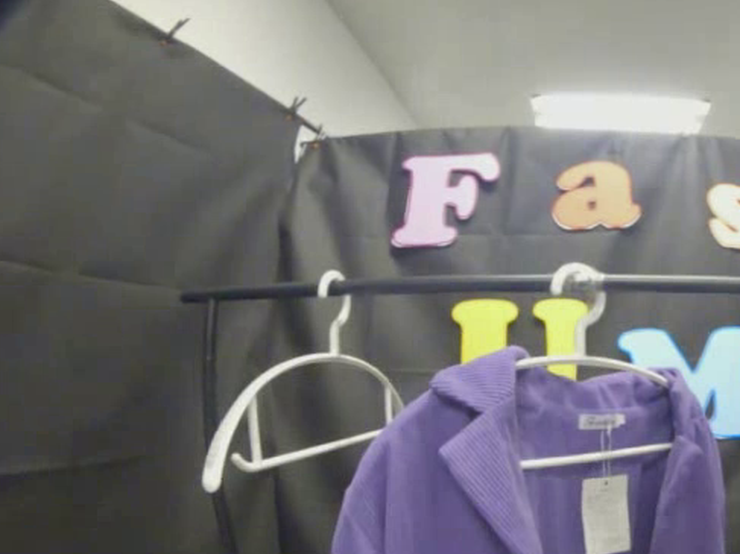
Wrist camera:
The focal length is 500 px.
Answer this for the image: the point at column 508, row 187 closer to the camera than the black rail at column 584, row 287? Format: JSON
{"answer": false}
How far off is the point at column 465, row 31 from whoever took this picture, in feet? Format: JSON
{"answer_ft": 9.1}
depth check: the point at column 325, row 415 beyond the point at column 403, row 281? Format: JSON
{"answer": true}
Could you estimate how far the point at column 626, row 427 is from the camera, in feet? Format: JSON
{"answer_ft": 1.4}
